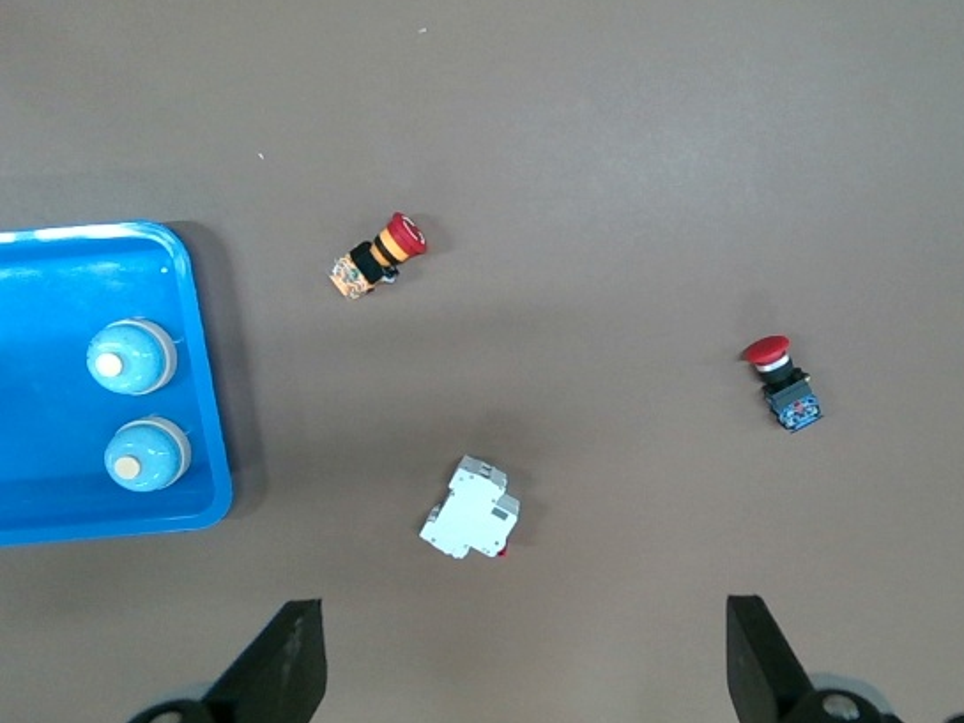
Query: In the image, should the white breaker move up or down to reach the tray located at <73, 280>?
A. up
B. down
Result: A
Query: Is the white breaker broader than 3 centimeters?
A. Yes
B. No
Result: A
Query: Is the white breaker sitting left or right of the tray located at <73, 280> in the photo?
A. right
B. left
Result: A
